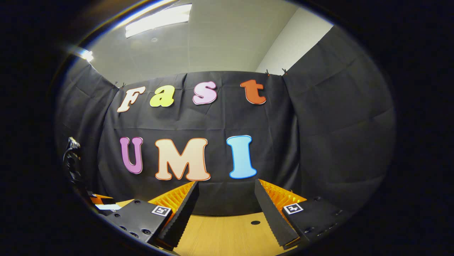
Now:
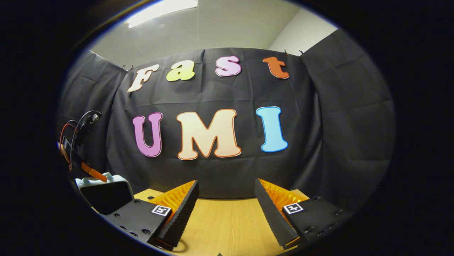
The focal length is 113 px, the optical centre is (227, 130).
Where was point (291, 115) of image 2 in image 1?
[262, 143]
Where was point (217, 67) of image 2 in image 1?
[194, 94]
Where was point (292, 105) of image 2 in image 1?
[264, 132]
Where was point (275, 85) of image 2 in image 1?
[249, 112]
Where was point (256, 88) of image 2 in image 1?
[229, 116]
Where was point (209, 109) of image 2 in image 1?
[184, 137]
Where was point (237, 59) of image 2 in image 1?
[214, 85]
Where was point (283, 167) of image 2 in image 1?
[253, 192]
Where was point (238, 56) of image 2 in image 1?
[216, 82]
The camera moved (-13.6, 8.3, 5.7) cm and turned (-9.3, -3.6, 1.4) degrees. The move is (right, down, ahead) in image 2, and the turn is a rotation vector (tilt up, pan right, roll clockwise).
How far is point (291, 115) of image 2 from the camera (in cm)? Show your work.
Same point in image 1: (262, 143)
Lens distortion: too large to triangulate
Depth ≈ 65.3 cm
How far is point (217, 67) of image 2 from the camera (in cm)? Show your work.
Same point in image 1: (194, 94)
Lens distortion: too large to triangulate
Depth ≈ 70.4 cm
